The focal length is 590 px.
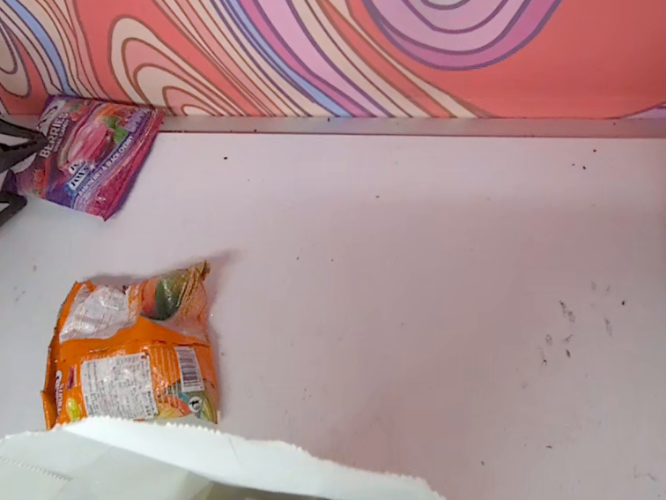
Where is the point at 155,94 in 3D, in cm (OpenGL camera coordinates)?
(-19.8, 15.8, -62.7)

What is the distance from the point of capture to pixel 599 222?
1.599 ft

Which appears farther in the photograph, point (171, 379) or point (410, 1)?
point (410, 1)

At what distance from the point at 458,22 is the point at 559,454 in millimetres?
320

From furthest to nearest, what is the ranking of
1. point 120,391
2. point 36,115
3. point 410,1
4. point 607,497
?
point 36,115
point 410,1
point 120,391
point 607,497

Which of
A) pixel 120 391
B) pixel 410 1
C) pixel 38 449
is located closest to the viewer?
pixel 38 449

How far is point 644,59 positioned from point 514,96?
0.326 feet

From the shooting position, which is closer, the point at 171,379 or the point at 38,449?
the point at 38,449

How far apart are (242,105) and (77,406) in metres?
0.330

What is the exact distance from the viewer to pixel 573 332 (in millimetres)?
447

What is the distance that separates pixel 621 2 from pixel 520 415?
0.295m

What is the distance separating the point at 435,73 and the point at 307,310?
23.4 cm

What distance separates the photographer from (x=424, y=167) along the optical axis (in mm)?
539

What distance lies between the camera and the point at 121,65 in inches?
23.71

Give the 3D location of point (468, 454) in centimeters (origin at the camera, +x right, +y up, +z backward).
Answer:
(8.8, -13.0, -41.4)

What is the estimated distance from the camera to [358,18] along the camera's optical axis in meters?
0.519

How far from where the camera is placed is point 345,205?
0.532 metres

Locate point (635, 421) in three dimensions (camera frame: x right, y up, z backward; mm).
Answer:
(193, -105, -413)

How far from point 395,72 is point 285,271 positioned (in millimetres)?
201

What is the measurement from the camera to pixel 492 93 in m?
0.558

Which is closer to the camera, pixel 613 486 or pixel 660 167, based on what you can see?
pixel 613 486

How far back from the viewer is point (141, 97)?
2.080 feet

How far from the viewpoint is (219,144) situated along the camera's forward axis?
0.593 metres
